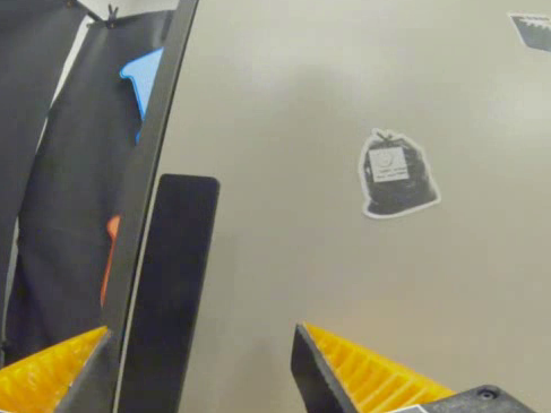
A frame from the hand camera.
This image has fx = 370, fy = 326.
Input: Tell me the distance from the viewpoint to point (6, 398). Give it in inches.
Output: 2.6
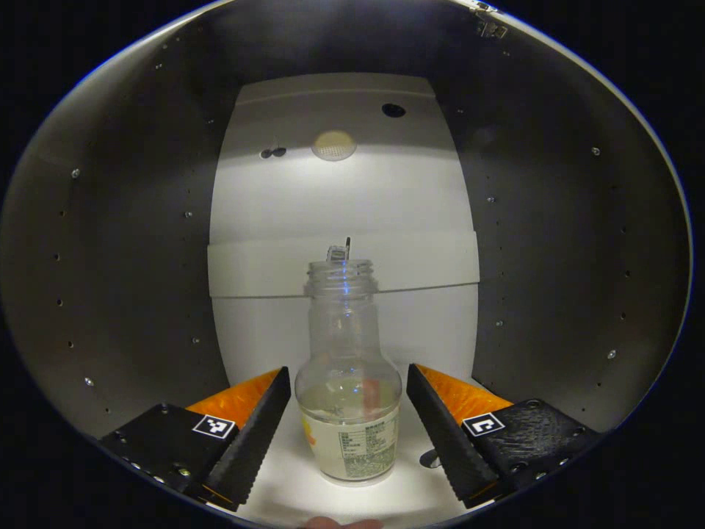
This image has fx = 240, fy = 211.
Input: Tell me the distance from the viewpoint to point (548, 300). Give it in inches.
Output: 5.7
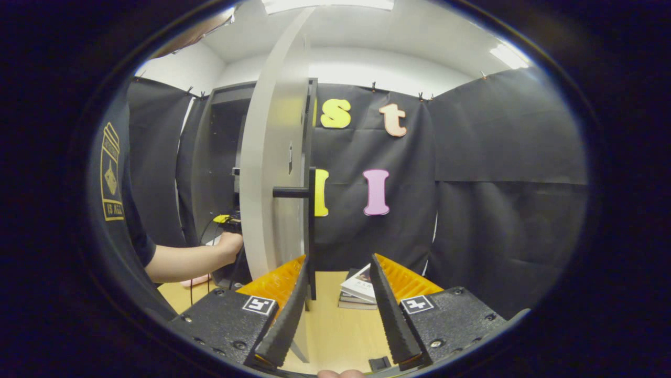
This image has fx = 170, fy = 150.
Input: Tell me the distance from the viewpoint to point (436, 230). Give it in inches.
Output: 35.0
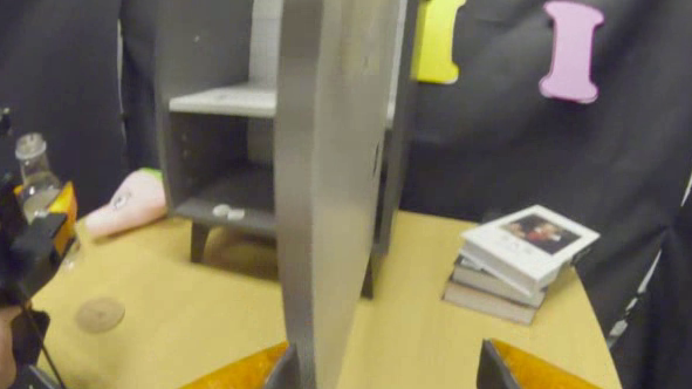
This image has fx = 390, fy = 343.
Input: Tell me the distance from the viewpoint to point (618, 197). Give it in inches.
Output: 30.0
